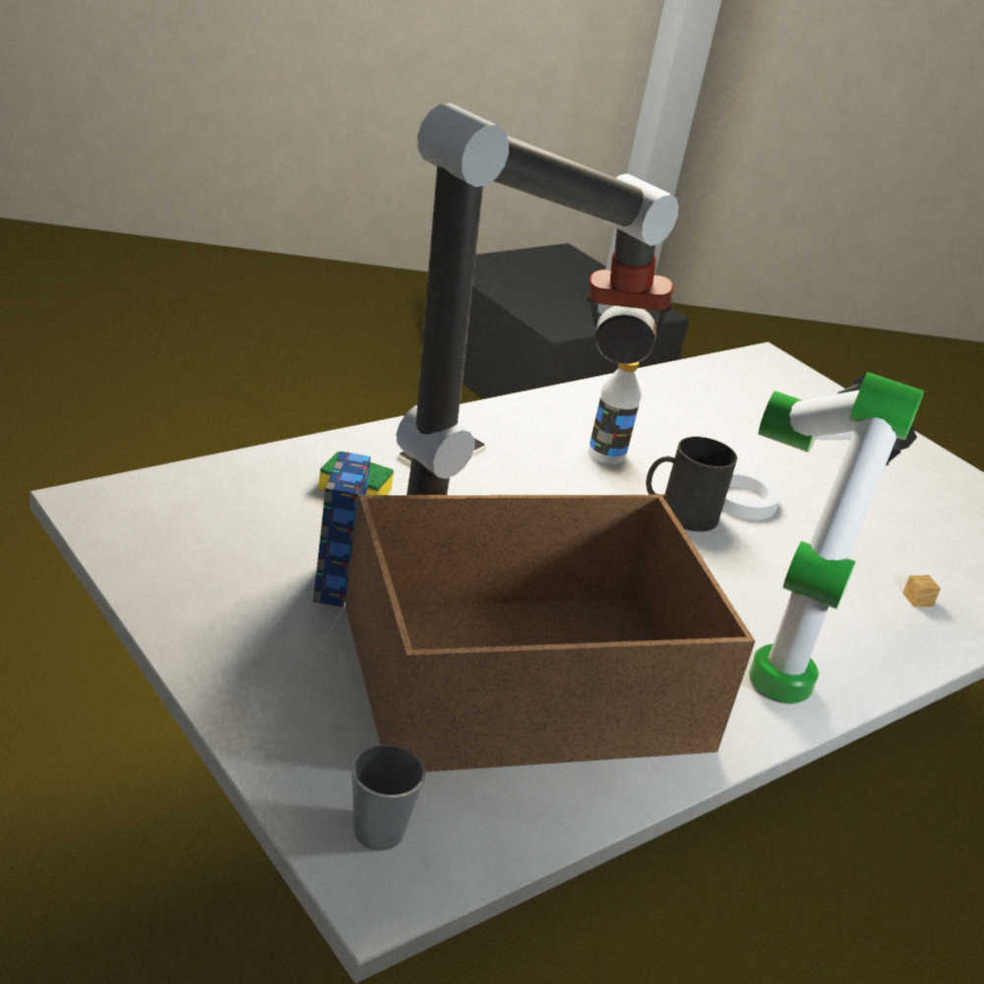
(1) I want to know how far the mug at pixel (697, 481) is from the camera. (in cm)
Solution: 190
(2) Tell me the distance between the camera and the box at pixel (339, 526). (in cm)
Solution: 159
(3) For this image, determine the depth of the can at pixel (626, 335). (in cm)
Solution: 182
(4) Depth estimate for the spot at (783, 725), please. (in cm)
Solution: 159
